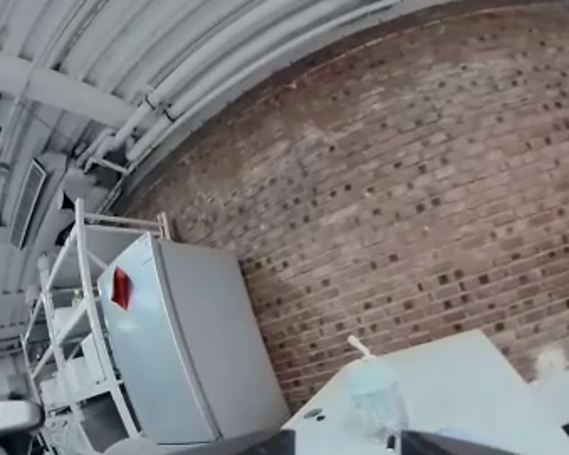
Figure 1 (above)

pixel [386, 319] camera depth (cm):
108
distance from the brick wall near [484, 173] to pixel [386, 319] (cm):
86
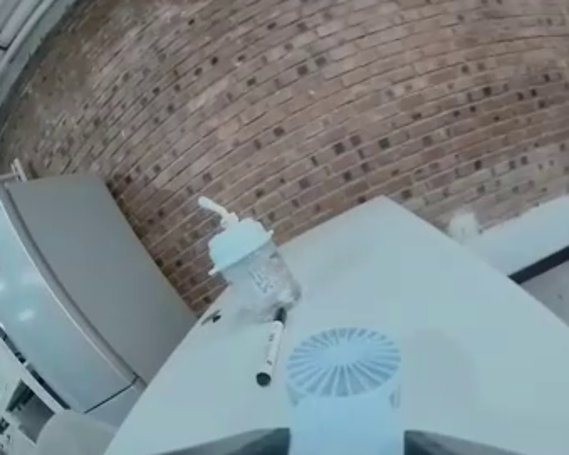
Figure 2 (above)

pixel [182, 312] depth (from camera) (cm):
121
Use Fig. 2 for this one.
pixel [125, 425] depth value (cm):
34
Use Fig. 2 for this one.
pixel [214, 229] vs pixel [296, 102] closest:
pixel [296, 102]
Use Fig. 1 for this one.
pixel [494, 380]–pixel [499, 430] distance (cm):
19
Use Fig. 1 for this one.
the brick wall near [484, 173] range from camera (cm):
99
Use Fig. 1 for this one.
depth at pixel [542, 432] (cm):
15
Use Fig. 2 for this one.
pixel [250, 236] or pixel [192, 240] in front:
pixel [250, 236]
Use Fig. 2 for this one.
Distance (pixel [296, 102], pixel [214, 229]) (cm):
66
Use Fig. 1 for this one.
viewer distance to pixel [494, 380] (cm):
35
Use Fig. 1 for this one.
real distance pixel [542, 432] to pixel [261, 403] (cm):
117
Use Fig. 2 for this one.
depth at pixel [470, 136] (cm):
97
